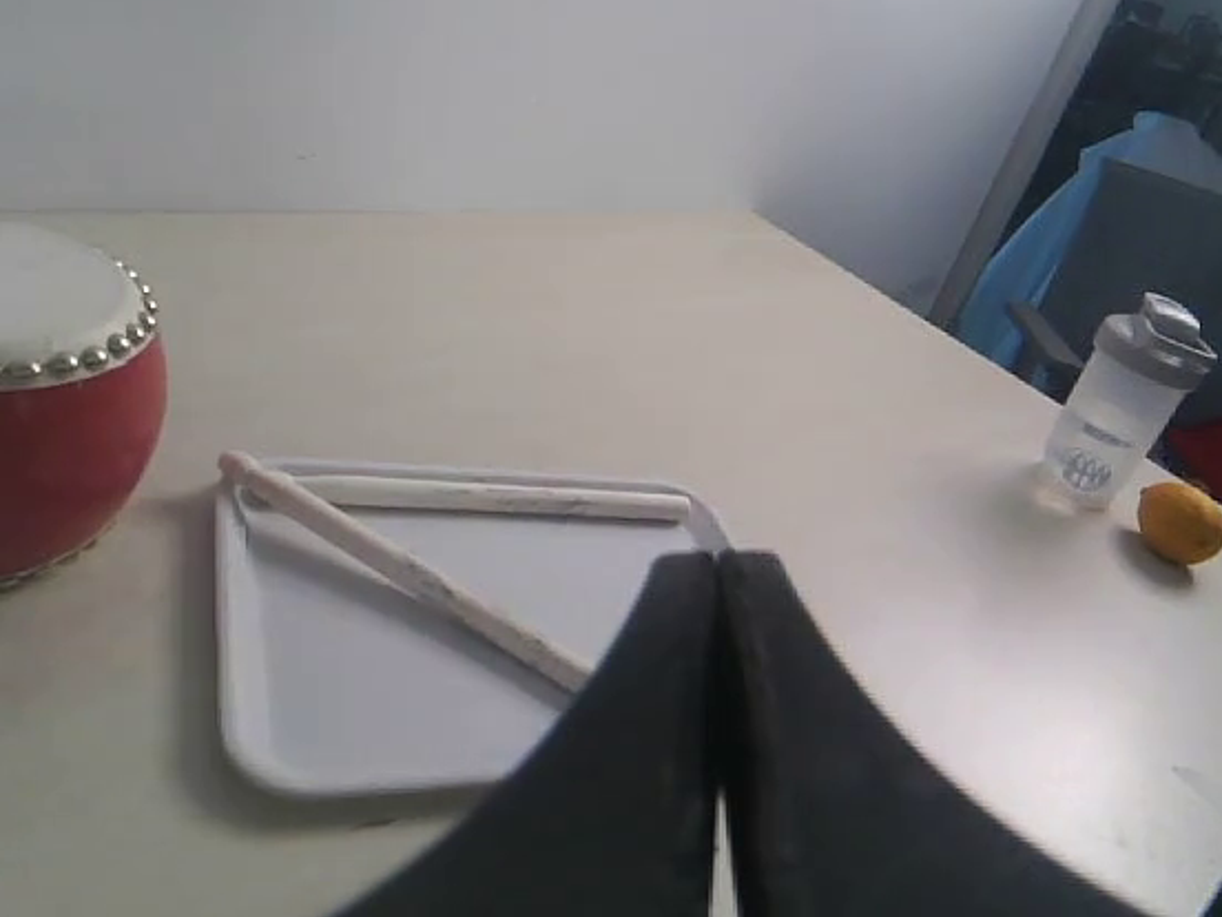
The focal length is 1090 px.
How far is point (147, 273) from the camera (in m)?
0.65
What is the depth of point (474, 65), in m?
0.83
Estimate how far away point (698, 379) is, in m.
0.77
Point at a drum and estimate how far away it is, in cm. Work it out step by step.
Pixel: (80, 351)
Edge pixels: (83, 244), (83, 548)
Apparent size = 548 − 244 = 304 px
Real size ≈ 11.9 cm
Distance from the camera = focal length × real size / apparent size = 1090 × 11.9 / 304 = 42.7 cm
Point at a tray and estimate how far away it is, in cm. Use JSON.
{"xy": [357, 689], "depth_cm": 42.5}
